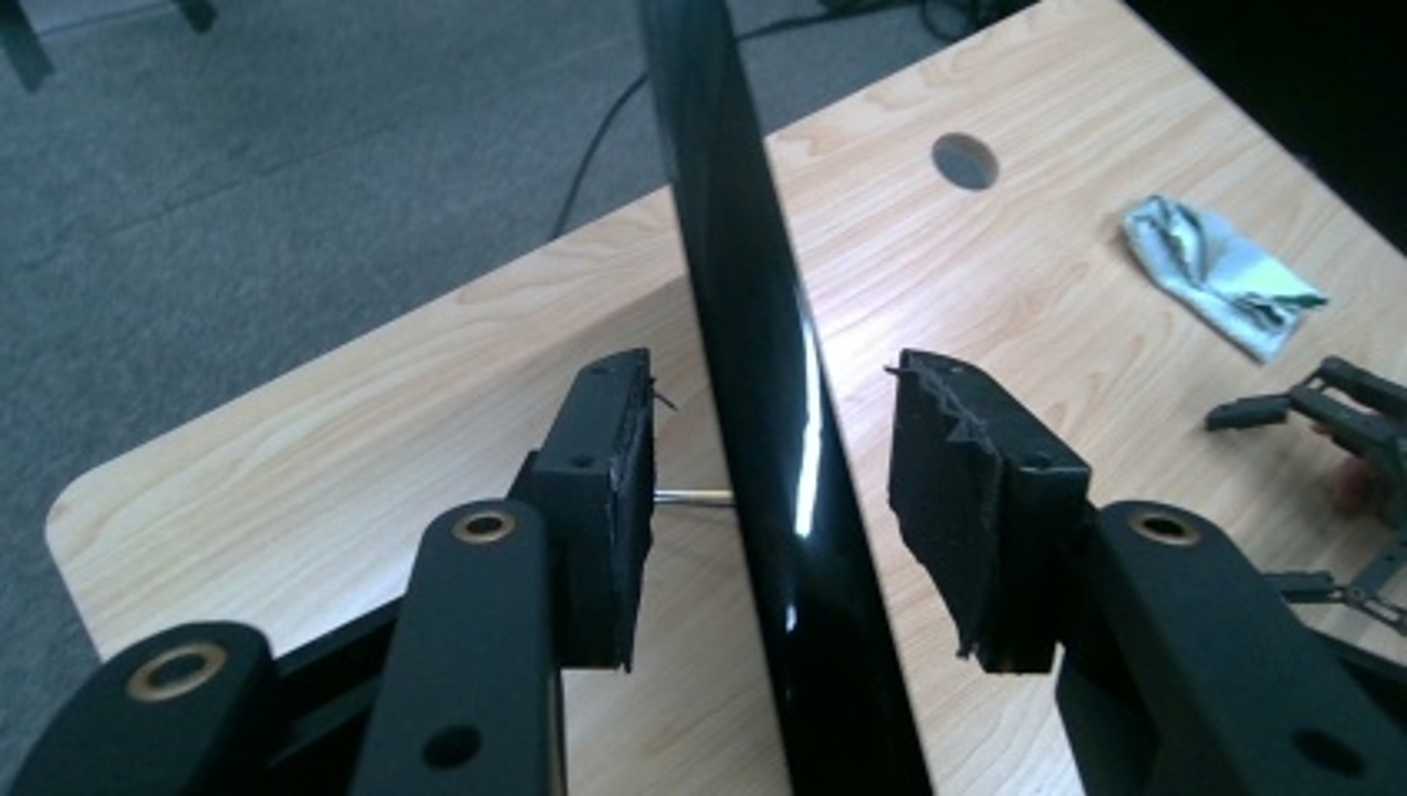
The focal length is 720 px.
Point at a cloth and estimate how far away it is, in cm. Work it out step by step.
Pixel: (1202, 260)
Edges: (1136, 210), (1291, 329)
Span in pixels = √((1291 − 1136)² + (329 − 210)²) = 195 px
True span ≈ 12.1 cm
Depth = focal length × true span ÷ span in pixels = 720 × 12.1 ÷ 195 = 44.7 cm
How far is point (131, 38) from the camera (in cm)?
116.1
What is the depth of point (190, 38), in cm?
118.3
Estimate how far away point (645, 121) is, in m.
1.285
